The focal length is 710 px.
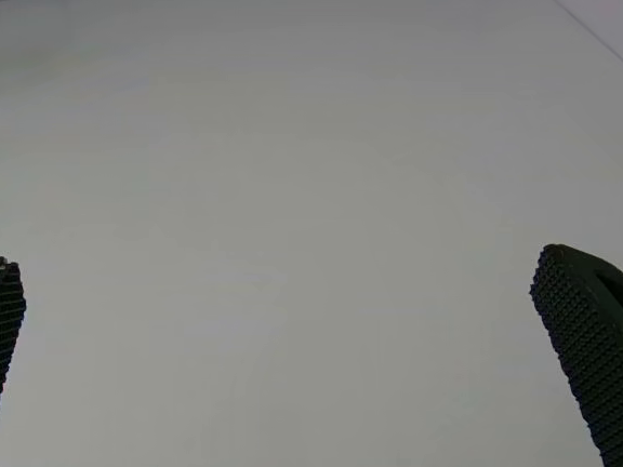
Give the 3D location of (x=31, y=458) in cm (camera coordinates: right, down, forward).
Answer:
(-11.1, 8.9, 26.2)

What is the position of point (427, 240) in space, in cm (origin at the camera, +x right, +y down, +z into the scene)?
(5.9, 0.5, 37.8)

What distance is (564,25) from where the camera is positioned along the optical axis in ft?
1.965

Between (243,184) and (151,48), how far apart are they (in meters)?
0.222

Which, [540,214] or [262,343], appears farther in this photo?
[540,214]

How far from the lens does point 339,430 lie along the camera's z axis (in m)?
0.279

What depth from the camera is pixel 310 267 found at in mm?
359

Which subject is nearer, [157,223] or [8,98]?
[157,223]

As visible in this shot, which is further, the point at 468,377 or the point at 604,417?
the point at 468,377

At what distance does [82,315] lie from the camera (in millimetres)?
328

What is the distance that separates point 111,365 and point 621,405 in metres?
0.245

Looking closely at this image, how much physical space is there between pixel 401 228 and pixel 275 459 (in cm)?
16.0

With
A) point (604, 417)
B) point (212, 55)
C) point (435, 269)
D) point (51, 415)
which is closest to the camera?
point (604, 417)

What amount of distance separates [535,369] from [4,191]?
0.311m

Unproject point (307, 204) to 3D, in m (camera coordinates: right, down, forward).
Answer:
(-0.004, -0.015, 0.403)

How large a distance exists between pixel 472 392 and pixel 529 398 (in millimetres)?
23

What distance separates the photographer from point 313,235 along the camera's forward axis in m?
0.381

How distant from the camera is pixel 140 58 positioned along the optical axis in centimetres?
56.4

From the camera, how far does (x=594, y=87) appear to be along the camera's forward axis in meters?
0.516

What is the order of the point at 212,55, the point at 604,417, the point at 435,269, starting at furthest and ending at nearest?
the point at 212,55, the point at 435,269, the point at 604,417

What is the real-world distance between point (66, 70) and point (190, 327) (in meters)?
0.313

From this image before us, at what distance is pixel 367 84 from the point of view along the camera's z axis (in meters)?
0.522

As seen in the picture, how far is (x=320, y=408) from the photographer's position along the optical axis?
28.7 cm
